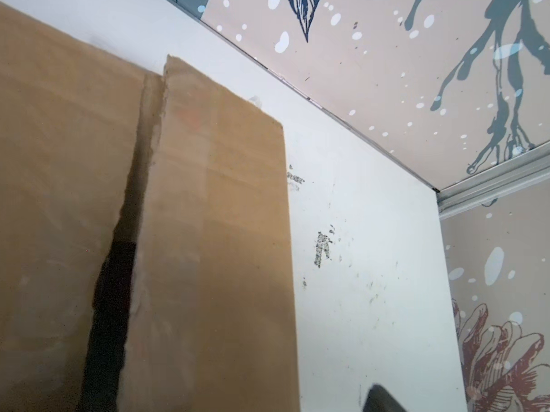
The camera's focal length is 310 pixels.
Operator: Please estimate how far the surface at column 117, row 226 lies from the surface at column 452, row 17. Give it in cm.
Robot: Approx. 48.9 cm
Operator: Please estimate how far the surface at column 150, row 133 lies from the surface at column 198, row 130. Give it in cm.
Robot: Approx. 1.8 cm
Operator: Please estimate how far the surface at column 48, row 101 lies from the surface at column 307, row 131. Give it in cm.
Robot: Approx. 38.5 cm
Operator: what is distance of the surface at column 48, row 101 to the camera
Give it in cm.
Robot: Approx. 9.7 cm
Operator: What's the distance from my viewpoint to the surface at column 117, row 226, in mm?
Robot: Approx. 96 mm
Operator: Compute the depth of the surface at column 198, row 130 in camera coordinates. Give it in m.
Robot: Approx. 0.121 m
